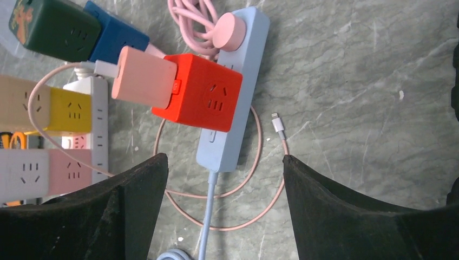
Prompt: If the gripper stays where it is, which is farther from its fingertips, the red cube located at (x=200, y=97) or the pink charger located at (x=143, y=76)?
(1) the red cube (2) the pink charger
Response: (2)

Prompt: i'm wondering: would 0.1 m forward leave the fingertips short of the white socket located at (x=99, y=108)?
(1) No (2) Yes
Response: (2)

Prompt: Is the tool center point of the end effector to the right of the white socket located at (x=99, y=108)?
(1) No (2) Yes
Response: (2)

Prompt: in the image, relative to the blue strip located at (x=244, y=97), is the white socket located at (x=99, y=108) left or right?
(1) right (2) left
Response: (2)

Prompt: Looking at the white socket located at (x=99, y=108), would the blue strip located at (x=244, y=97) have to come closer to the camera or go farther from it to end up there?
(1) closer (2) farther
Response: (2)

